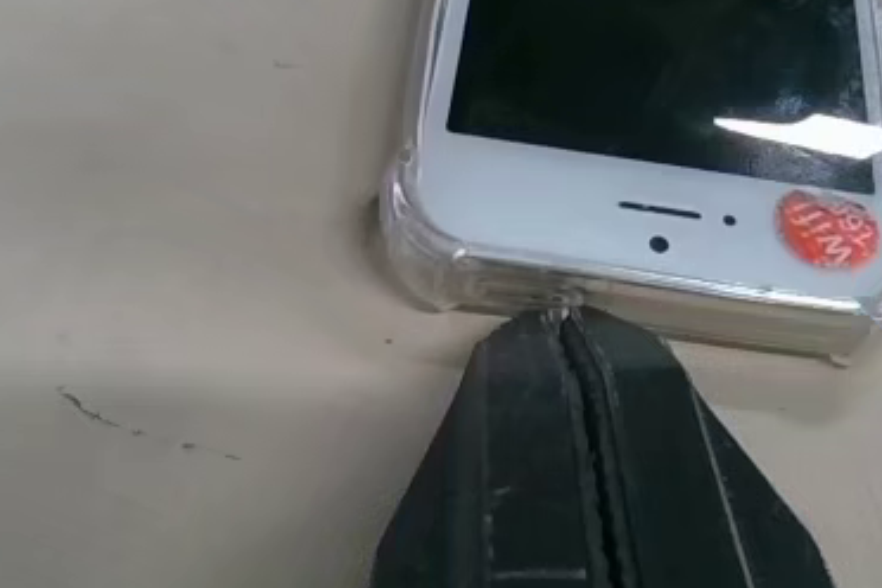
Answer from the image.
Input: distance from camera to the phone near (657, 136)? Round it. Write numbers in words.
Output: eleven centimetres
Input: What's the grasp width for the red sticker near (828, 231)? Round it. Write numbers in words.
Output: one centimetre
